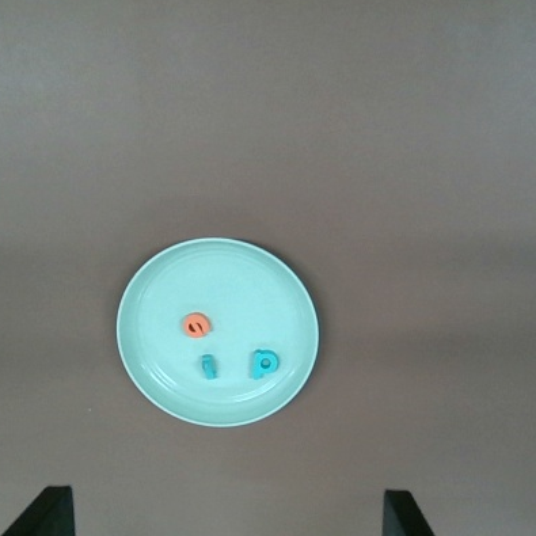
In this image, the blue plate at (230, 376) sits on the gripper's left.
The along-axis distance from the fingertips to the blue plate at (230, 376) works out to 384 mm.
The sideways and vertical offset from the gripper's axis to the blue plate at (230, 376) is 25 mm left and 55 mm down.
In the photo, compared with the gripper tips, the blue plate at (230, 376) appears higher.
